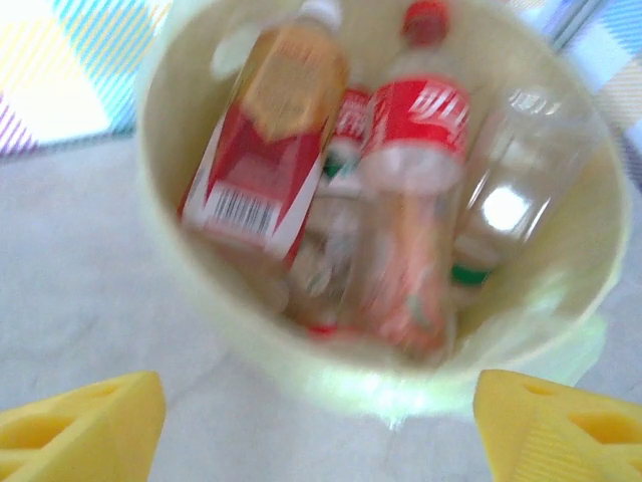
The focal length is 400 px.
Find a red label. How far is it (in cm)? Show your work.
Location: (424, 109)
Opposite edges: (374, 114), (466, 121)
Size in the image = √((466 − 374)² + (121 − 114)²) = 92 px
Actual size ≈ 5.3 cm
Depth = focal length × actual size / size in the image = 400 × 5.3 / 92 = 23.0 cm
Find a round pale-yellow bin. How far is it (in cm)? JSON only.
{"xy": [565, 273], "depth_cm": 21.5}
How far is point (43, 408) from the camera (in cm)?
7.1
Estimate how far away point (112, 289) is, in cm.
44.3
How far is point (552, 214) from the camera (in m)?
0.25
